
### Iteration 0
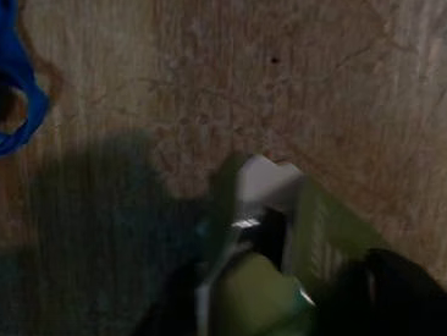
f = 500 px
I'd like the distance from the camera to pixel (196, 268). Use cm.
9.1 centimetres
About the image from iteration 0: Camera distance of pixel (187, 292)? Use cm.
8.6 centimetres
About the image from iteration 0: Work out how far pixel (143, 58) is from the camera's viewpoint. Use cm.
10.9 centimetres

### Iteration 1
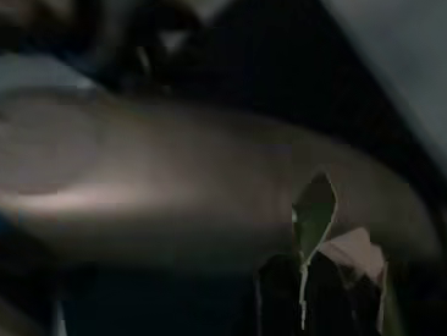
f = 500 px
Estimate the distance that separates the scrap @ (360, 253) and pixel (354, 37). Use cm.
80.1 centimetres
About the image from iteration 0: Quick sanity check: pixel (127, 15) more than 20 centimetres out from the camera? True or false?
false
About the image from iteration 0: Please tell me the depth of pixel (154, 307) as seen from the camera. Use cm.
8.6 centimetres
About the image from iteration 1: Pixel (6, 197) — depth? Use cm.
21.3 centimetres
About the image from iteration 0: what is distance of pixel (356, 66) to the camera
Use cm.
11.2 centimetres
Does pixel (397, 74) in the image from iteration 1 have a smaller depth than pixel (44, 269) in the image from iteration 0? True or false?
false
